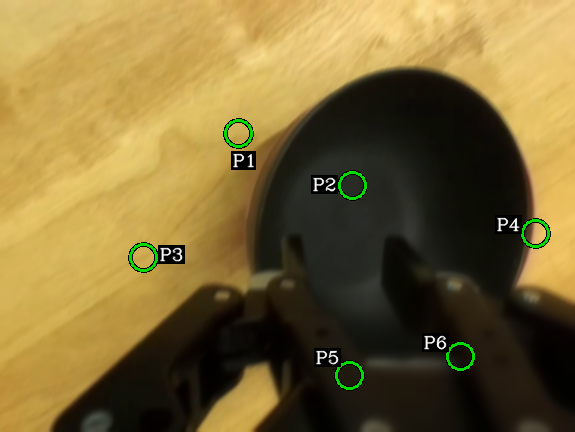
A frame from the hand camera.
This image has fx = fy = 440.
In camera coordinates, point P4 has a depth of 0.34 m.
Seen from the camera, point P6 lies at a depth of 0.10 m.
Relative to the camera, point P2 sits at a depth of 0.28 m.
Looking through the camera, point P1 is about 0.29 m away.
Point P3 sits 0.30 m from the camera.
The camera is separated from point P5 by 0.08 m.
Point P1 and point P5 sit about 0.23 m from each other.
